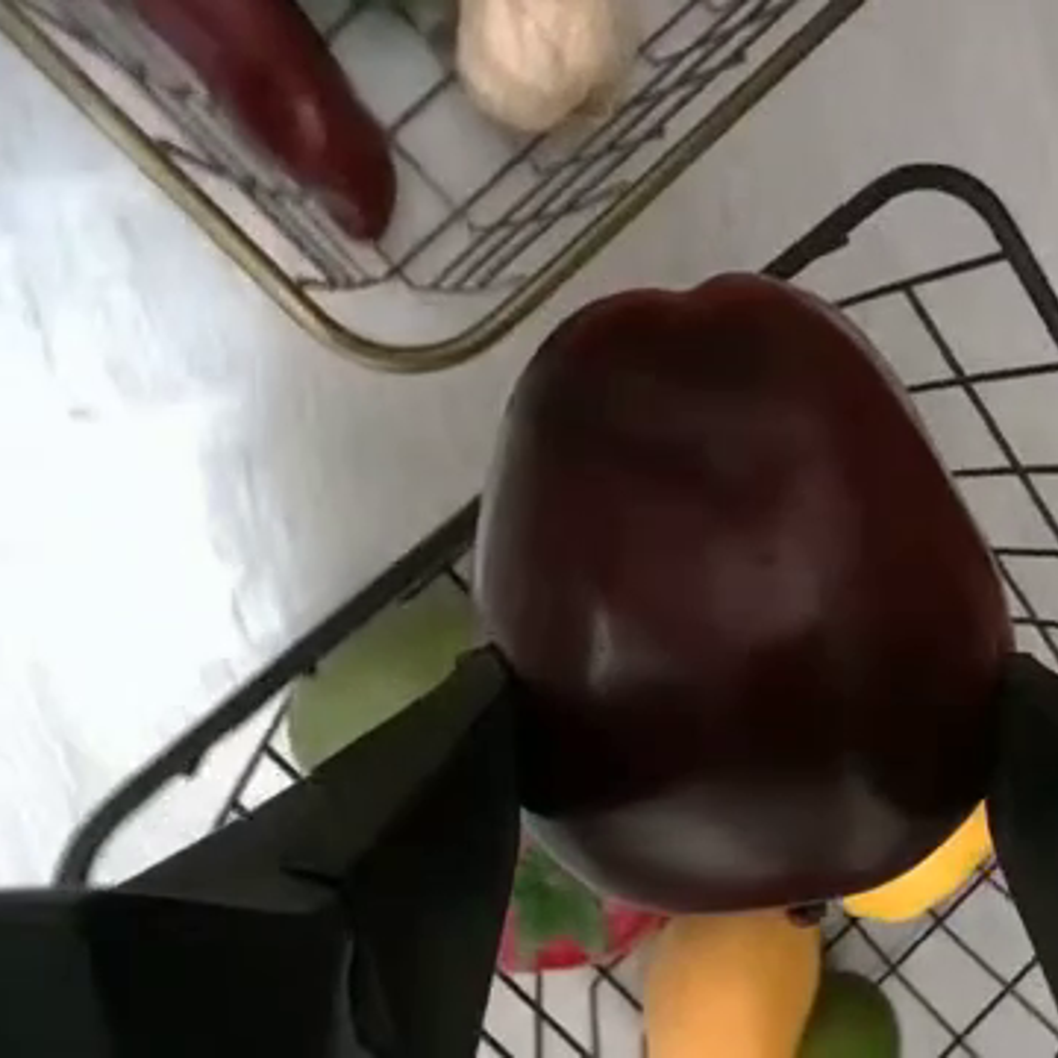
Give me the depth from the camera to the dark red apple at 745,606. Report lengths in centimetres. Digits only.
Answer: 8.9
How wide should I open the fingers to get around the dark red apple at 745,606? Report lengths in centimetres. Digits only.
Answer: 5.1
